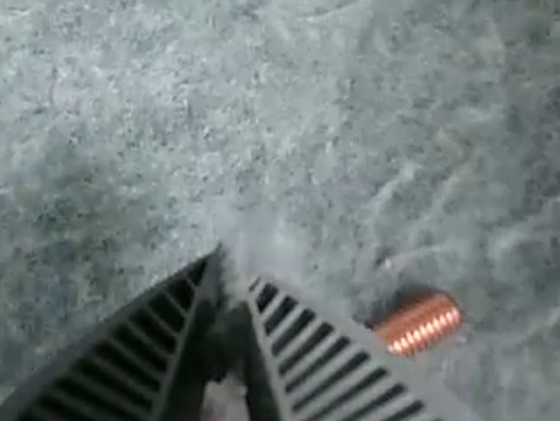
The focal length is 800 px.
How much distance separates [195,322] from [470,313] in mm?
73

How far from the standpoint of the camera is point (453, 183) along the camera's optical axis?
170 millimetres

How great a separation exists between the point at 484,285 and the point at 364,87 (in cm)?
4.9

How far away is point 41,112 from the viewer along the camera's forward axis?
172 mm

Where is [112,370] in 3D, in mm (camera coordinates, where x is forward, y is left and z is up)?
(99, 20, -19)

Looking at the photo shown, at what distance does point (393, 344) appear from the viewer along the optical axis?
159 mm

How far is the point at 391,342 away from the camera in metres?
0.16

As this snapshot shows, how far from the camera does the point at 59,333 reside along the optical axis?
0.17m

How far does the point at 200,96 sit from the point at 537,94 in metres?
0.07

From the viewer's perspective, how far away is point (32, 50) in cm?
17.4

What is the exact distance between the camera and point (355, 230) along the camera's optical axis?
168 millimetres

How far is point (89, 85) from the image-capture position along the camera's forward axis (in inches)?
6.82

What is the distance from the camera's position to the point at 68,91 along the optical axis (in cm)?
17.3

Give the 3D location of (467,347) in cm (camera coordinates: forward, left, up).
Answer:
(16.5, -3.8, -2.8)

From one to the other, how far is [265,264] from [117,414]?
77 mm

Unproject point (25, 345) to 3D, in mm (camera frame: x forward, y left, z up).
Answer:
(165, 52, -28)

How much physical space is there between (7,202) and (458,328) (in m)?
0.10

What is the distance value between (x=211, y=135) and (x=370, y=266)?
1.73 inches
